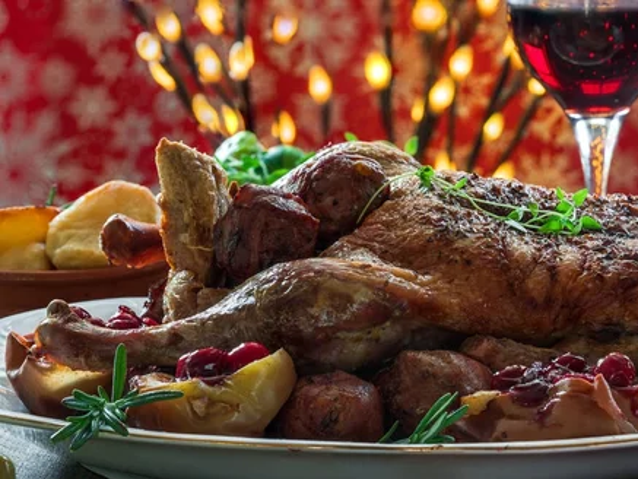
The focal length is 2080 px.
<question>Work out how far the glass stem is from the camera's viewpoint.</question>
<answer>Looks like 118.8 cm.</answer>
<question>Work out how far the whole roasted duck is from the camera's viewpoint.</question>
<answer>Looks like 92.6 cm.</answer>
